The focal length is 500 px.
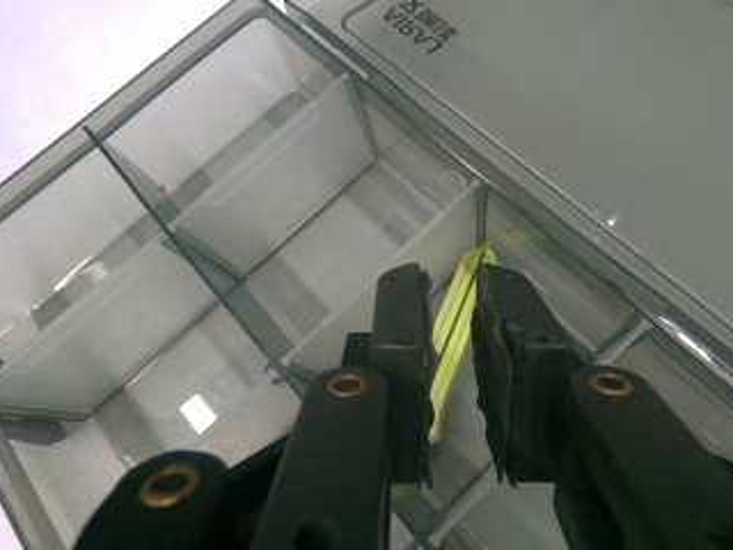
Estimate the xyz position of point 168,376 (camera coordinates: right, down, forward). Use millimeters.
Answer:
(-62, 32, 163)

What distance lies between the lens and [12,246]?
0.16 metres

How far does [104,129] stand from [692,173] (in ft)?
0.57

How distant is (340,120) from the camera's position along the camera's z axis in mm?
143

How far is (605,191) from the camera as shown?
146mm

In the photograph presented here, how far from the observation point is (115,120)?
0.15 metres

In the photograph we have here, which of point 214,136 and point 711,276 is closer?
point 711,276

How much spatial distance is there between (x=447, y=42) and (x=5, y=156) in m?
0.18

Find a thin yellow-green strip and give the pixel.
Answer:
[452, 328]

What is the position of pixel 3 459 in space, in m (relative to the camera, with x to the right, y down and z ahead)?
(-0.086, 0.044, 0.125)

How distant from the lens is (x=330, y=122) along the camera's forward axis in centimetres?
14.1

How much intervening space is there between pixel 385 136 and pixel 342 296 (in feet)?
0.17

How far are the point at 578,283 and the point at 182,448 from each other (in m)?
0.13

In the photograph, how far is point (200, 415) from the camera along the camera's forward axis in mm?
157

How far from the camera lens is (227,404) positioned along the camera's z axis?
6.16 inches

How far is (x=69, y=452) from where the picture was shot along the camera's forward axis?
0.16 meters

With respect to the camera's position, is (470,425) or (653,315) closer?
(653,315)

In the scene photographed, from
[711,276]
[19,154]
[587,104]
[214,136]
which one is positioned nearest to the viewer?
[711,276]
